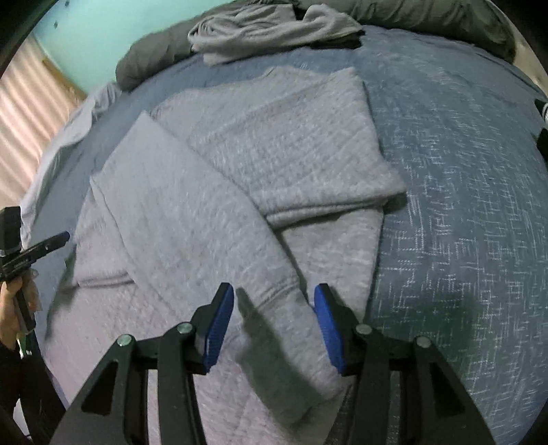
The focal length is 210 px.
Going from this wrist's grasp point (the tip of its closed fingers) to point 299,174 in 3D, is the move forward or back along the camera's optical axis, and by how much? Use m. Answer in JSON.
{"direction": "forward", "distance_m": 0.027}

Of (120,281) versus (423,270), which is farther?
(120,281)

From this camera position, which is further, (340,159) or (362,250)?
(340,159)

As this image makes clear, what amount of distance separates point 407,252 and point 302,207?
79mm

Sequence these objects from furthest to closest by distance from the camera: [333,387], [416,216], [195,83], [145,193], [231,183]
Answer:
[195,83]
[145,193]
[231,183]
[416,216]
[333,387]

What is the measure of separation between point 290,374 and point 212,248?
10.1 centimetres

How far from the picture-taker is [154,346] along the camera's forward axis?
6.6cm

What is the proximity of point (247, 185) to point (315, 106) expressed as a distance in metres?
0.115

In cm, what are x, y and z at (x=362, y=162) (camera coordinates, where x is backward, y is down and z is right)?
(-13.5, -5.2, 6.1)

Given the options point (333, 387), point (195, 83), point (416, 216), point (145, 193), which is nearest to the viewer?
point (333, 387)

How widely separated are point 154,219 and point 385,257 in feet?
0.661

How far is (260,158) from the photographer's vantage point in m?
0.179

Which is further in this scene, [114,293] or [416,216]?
[114,293]

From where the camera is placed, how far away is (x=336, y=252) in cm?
12.9

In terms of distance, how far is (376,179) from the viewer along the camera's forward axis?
12.7cm

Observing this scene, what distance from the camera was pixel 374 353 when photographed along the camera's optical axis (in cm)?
6.0

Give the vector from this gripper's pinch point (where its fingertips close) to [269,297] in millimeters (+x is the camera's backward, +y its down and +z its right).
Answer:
(6, 1, -5)

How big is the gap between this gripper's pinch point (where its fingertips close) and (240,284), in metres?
0.024

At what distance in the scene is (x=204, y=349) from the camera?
6.8 centimetres

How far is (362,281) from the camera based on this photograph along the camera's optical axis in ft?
0.370

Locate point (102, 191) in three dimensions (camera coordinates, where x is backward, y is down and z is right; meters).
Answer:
(-0.249, -0.069, -0.279)

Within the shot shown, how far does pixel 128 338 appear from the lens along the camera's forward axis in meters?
0.063

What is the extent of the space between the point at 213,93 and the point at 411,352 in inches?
15.70

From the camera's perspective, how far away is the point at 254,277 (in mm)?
129

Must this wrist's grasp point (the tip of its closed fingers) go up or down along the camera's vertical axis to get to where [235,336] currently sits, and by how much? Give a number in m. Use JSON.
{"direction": "down", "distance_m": 0.028}

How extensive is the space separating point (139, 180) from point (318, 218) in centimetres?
22.8

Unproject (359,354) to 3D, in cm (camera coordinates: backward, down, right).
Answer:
(-6.6, 4.5, 3.1)
